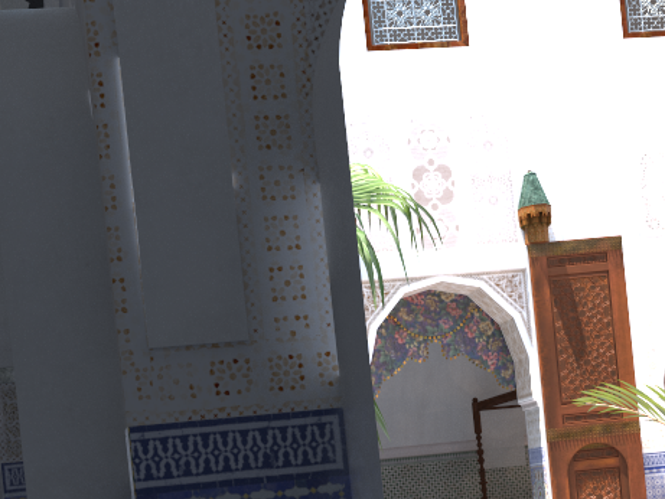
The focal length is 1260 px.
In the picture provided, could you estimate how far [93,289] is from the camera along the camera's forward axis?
183cm

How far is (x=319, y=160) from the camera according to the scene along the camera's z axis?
72.9 inches

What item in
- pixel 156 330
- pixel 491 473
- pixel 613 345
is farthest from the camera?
pixel 491 473

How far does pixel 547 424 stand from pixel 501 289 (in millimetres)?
878

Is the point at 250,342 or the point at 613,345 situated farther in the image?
the point at 613,345

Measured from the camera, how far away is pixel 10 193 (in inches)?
72.3

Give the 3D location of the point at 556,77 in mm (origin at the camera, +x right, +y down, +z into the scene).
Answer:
(1361, -1016, 8305)

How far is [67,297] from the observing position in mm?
1820

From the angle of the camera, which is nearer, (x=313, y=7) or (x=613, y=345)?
(x=313, y=7)

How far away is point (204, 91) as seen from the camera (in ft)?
6.05

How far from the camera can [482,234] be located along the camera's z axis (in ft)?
26.2

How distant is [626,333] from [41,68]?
644cm

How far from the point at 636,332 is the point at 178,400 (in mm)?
6669

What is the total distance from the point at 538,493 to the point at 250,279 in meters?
6.40

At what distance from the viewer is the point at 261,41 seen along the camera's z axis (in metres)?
1.89

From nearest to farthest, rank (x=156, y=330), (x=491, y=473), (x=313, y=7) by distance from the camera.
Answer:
(x=156, y=330) < (x=313, y=7) < (x=491, y=473)

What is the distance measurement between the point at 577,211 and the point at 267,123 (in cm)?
649

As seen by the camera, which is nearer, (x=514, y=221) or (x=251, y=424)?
(x=251, y=424)

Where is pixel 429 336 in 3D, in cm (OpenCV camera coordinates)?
(61, 55, 808)

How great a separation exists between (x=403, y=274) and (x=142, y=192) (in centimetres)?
606

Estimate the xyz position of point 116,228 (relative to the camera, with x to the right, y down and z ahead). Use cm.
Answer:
(-30, -3, 178)

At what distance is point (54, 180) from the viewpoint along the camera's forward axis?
1852 mm

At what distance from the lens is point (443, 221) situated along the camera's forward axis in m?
7.95
